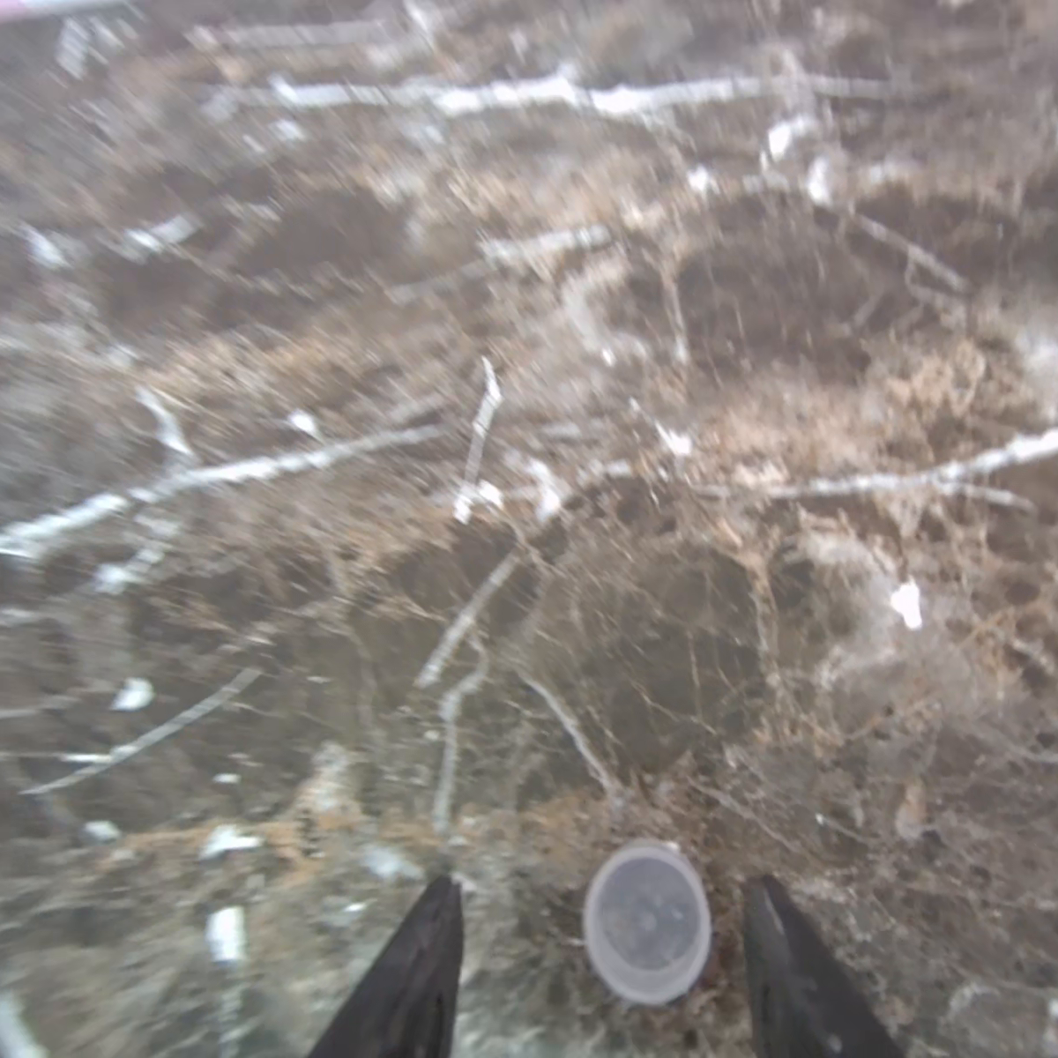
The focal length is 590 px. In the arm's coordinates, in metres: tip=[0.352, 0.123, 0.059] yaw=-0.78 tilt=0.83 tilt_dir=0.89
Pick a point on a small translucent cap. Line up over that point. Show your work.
Small translucent cap: at (645, 920)
Where the gripper would land: (617, 834)
Error right in the picture ≈ 0.006 m
Error up in the picture ≈ -0.018 m
Picture right, in the arm's axes = (cos(yaw), sin(yaw)) = (cos(-0.78), sin(-0.78)) = (0.711, -0.703)
Picture up, in the arm's axes = (-sin(yaw), cos(yaw)) = (0.703, 0.711)
Move = error right * picture right + error up * picture up = 0.006 * (0.711, -0.703) + (-0.018) * (0.703, 0.711) = (-0.008, -0.017) m
New position = tip + move = (0.352, 0.123) + (-0.008, -0.017) = (0.344, 0.106) m
Length of the move = sqrt((-0.008)^2 + (-0.017)^2) = 0.019 m
Already lined up (within 0.02 m)? 0.019 < 0.02, so yes
